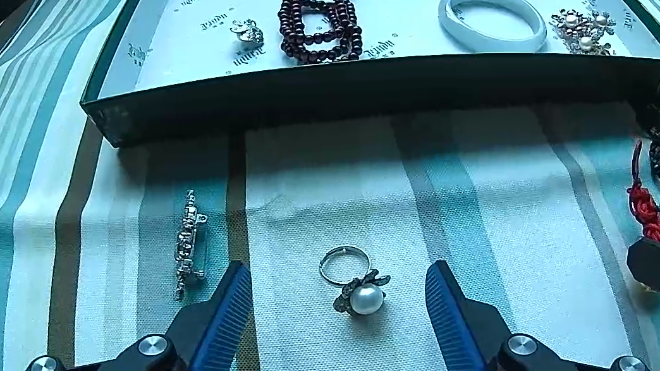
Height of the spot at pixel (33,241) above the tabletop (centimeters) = 0
